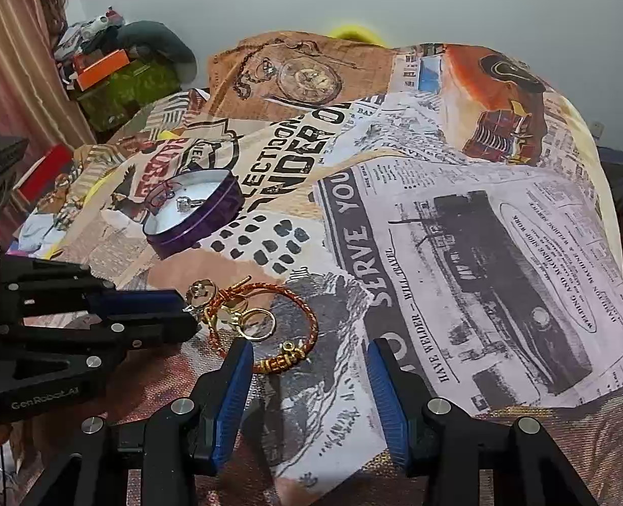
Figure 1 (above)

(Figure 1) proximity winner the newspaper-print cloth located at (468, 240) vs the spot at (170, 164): The newspaper-print cloth located at (468, 240)
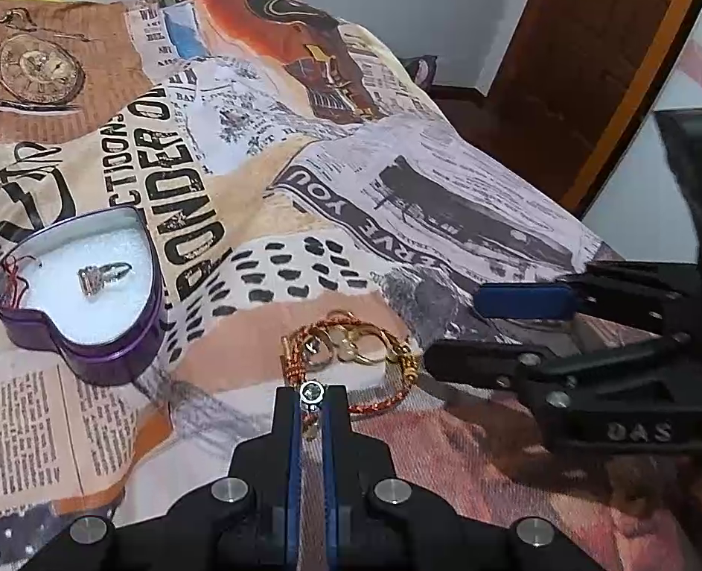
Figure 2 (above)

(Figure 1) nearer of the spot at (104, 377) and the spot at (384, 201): The spot at (104, 377)
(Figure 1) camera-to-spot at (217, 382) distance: 8.8 centimeters
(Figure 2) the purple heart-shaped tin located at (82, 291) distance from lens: 21.2 centimeters
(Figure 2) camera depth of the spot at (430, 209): 34.9 centimeters
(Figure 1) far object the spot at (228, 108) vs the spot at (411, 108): The spot at (228, 108)
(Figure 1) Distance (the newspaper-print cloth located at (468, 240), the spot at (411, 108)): 25.4 centimeters
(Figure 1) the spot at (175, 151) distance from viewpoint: 38.4 centimeters
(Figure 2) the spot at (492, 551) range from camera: 6.8 centimeters
